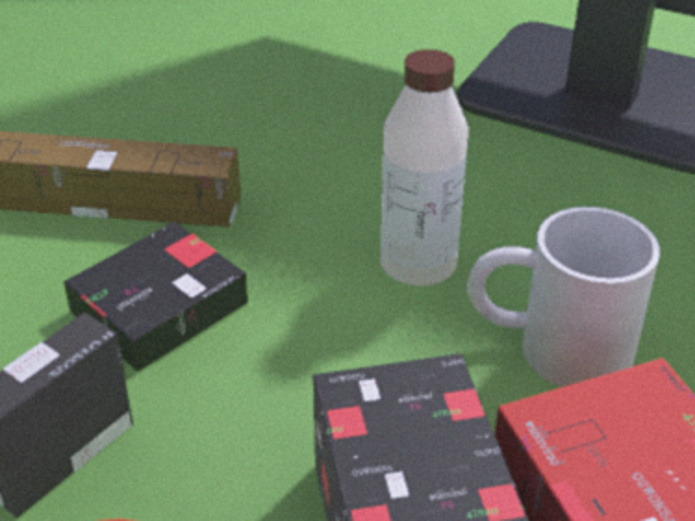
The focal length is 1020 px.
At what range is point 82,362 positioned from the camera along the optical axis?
52.3 cm

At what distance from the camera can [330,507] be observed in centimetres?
50.5

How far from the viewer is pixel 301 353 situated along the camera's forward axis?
2.053 ft

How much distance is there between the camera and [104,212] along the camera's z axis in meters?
0.72

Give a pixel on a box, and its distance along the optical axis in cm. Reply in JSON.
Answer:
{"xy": [108, 178], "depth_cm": 70.4}

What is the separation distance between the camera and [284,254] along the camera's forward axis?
2.286ft

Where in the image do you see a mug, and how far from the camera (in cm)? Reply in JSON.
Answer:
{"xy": [571, 304], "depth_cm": 56.5}

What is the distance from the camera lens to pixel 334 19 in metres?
0.97

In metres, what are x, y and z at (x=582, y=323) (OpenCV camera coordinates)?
(0.130, 0.035, 0.570)

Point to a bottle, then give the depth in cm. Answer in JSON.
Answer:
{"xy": [423, 173], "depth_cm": 61.5}

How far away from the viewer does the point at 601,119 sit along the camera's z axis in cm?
81.1

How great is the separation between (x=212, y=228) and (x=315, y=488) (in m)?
0.23

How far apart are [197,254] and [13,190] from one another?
16.2cm

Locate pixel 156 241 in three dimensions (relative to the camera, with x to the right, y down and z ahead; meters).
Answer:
(-0.124, -0.012, 0.664)

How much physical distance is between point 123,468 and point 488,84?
18.10 inches

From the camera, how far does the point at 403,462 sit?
1.550 ft
